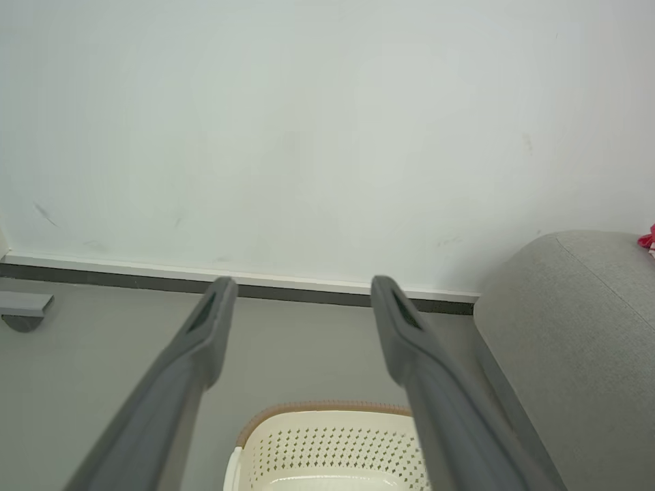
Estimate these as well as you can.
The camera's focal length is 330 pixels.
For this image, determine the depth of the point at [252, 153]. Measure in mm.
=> 599
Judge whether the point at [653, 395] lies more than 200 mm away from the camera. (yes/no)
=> Yes.
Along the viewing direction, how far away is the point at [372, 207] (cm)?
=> 68.9
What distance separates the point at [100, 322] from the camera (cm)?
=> 63.7
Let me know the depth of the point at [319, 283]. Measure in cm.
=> 77.3
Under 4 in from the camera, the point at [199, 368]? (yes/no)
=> Yes.
